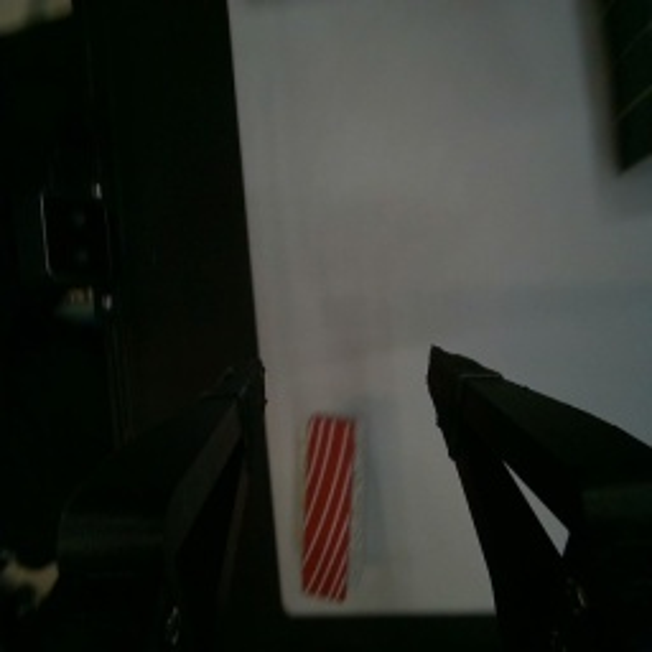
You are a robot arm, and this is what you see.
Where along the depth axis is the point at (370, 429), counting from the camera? 0.241 meters
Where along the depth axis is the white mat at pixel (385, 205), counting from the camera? 0.234 meters
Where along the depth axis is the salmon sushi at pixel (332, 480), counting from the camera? 0.215 meters
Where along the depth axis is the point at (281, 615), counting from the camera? 0.255 meters
